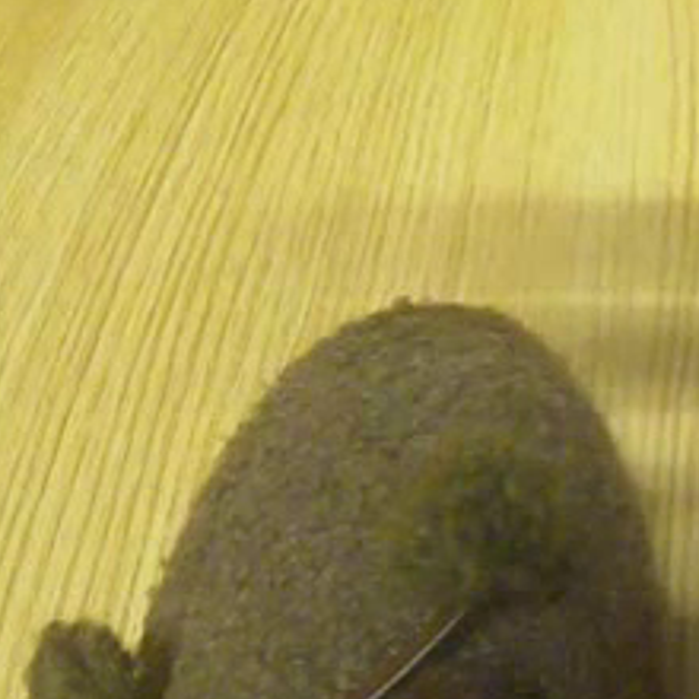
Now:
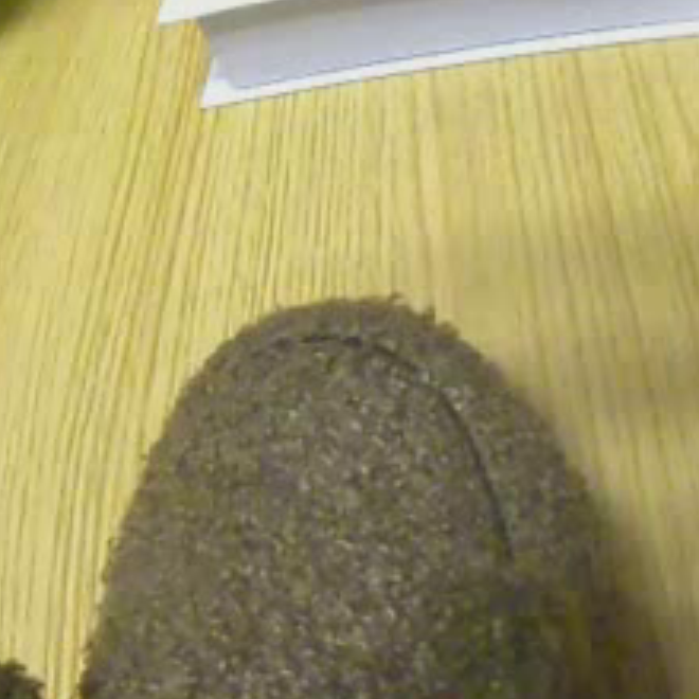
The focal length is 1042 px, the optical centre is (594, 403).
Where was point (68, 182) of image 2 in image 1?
[606, 105]
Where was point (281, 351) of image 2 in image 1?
out of view
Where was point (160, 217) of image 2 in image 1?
out of view
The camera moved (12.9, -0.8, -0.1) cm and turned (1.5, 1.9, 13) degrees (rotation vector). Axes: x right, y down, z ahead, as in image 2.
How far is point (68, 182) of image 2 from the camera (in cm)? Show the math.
Match in image 1: (606, 105)
Lens distortion: too large to triangulate
Estimated depth ≈ 27.4 cm
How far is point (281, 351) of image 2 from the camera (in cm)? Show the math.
Match in image 1: out of view, so can't triangulate
Estimated depth ≈ 15.9 cm
